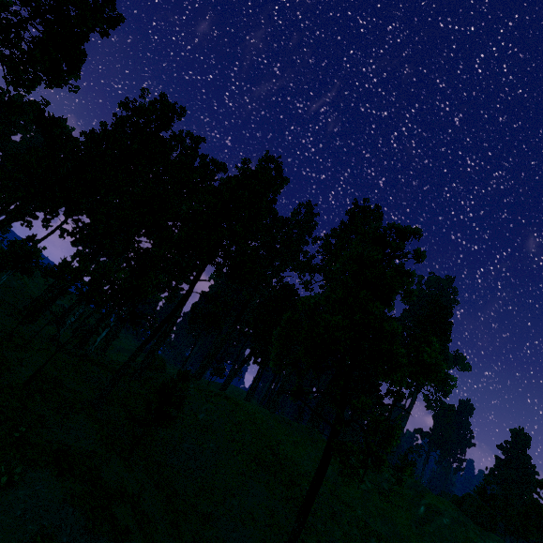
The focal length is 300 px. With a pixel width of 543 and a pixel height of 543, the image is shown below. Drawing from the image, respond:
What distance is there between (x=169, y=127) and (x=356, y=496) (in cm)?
4701

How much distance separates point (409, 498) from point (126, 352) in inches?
2173

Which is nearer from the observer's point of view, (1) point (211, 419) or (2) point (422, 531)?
(1) point (211, 419)

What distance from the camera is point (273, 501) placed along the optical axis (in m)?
23.7

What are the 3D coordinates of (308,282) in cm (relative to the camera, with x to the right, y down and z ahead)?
(573, 185, 4868)

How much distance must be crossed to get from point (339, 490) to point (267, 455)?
8.85 m

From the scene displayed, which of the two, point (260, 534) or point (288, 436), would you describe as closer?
point (260, 534)

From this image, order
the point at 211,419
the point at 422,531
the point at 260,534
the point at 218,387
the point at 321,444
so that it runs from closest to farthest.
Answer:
the point at 260,534, the point at 211,419, the point at 422,531, the point at 321,444, the point at 218,387

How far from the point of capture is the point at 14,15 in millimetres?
29414

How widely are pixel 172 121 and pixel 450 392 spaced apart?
81.3 meters

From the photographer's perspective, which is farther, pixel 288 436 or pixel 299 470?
pixel 288 436

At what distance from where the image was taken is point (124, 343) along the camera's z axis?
253 ft

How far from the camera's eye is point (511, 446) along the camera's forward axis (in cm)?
7258

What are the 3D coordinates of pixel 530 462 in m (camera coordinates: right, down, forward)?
(60.05, 44.64, 70.66)

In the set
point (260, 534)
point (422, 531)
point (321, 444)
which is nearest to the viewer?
point (260, 534)

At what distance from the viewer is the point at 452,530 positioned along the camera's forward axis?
31821mm

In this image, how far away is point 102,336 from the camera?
3146 cm

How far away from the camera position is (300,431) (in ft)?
127

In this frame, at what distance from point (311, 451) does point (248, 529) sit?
17.8 meters

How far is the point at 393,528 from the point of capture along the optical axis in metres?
30.4

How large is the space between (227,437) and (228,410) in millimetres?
3523

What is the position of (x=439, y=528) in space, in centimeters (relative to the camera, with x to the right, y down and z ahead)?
(1777, 2739, 3176)

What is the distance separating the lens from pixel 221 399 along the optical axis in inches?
1298
